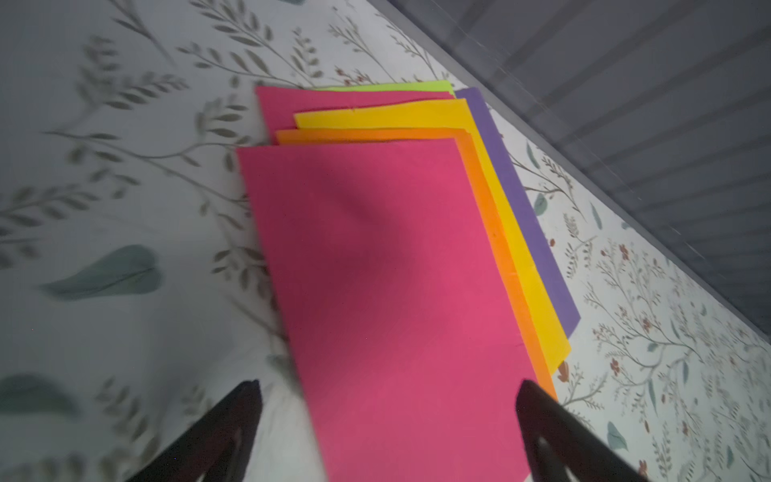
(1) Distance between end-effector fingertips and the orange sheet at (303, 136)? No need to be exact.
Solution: roughly 5 inches
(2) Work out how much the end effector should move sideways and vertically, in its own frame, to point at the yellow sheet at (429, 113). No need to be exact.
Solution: 1 inch right / 3 inches up
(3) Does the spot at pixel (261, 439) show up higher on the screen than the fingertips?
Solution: no
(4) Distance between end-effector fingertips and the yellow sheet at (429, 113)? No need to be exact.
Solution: roughly 7 inches
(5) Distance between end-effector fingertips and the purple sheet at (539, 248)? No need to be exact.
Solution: roughly 8 inches
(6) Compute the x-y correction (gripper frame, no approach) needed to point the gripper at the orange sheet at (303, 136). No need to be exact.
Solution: 2 inches left / 3 inches up
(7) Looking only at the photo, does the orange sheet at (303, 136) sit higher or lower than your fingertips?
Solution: higher
